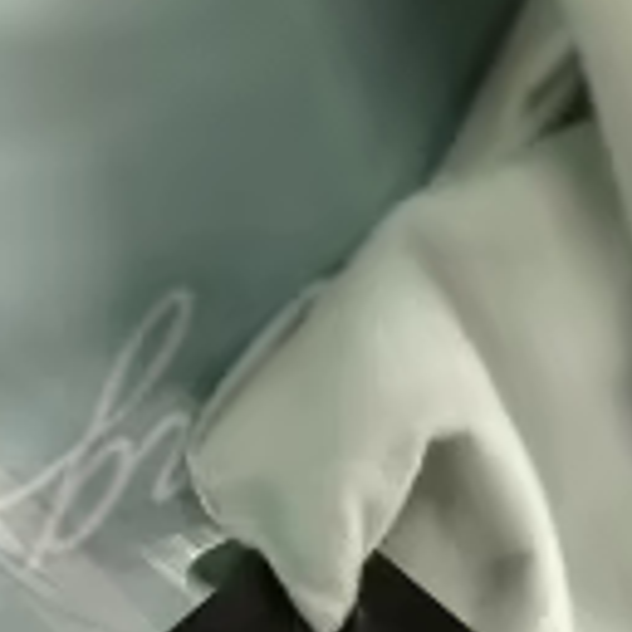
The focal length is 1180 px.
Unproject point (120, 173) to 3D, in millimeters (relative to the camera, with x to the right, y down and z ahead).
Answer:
(-25, -18, 153)

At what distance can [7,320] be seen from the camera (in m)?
0.150

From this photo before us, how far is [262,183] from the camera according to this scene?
17.2cm

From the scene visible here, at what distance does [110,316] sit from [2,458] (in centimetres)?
2.4

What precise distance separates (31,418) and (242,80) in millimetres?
54

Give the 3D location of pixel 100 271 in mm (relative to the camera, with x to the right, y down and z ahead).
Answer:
(-29, -6, 157)

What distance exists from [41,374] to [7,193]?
2.7cm

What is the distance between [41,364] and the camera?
6.17 inches

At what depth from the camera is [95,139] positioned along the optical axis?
14.8cm

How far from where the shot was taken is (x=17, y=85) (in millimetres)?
137

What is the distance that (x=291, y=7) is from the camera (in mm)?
162

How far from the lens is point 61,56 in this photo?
5.50 inches

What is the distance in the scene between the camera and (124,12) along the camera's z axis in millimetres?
144

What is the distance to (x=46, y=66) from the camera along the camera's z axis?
139 millimetres

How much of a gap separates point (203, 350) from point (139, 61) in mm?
47

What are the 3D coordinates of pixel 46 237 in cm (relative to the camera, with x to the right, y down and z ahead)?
(-3.4, -1.0, 14.9)
